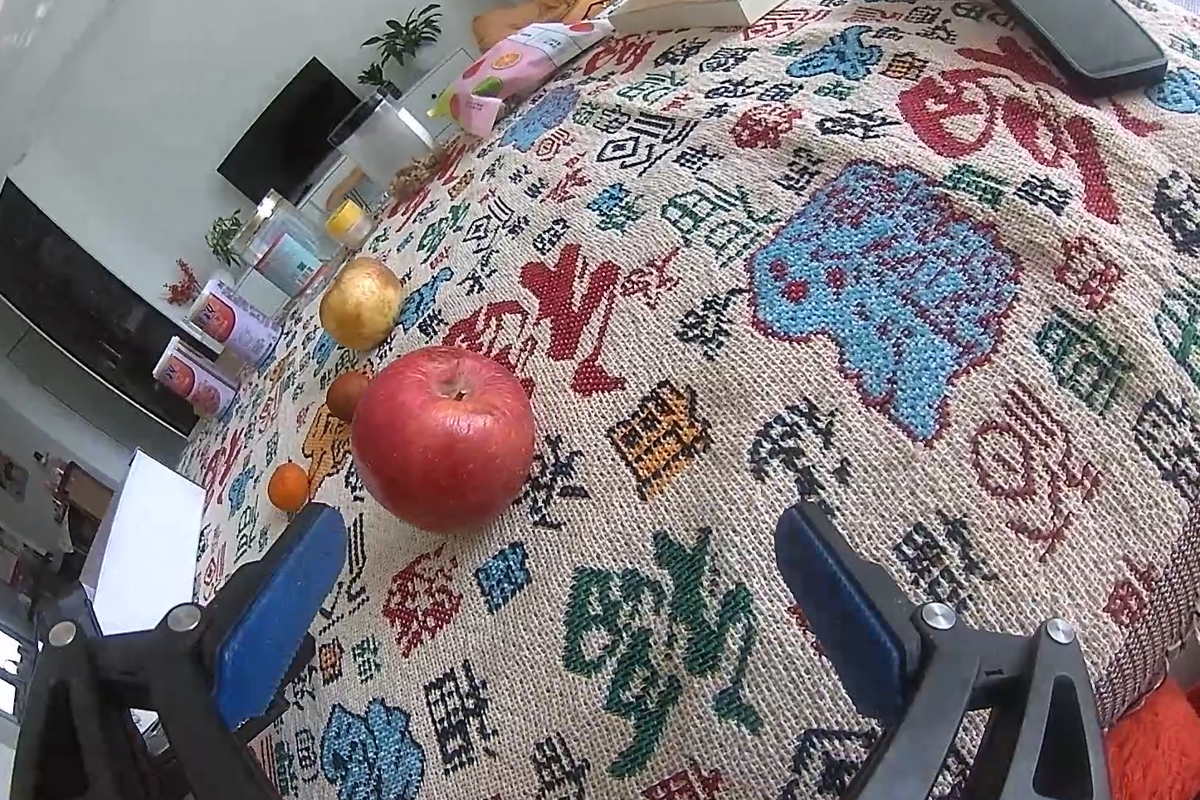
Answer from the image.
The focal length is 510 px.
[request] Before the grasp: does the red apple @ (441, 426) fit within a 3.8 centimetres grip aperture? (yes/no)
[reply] no
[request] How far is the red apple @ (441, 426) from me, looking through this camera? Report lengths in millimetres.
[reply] The red apple @ (441, 426) sits about 157 millimetres away.
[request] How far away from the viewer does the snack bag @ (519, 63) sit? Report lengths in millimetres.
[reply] It's roughly 462 millimetres from the lens.
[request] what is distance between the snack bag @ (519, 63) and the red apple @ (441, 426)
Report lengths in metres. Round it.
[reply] ~0.45 metres
